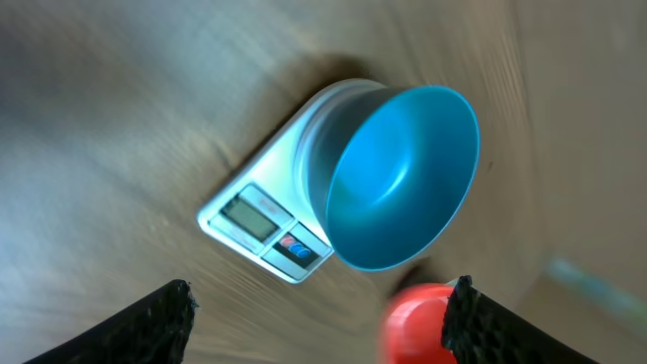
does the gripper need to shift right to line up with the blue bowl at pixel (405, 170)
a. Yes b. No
a.
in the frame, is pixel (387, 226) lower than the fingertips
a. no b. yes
a.
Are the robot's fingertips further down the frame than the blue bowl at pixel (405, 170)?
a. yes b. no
a.
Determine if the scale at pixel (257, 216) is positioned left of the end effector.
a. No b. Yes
b.
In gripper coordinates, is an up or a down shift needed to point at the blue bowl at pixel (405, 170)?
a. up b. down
b.
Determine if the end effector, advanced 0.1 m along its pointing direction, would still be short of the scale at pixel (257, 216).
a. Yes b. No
a.
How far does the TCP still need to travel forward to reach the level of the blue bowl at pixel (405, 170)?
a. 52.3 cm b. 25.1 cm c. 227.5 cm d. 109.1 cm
b.
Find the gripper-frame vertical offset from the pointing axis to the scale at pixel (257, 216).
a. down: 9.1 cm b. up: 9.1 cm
a.
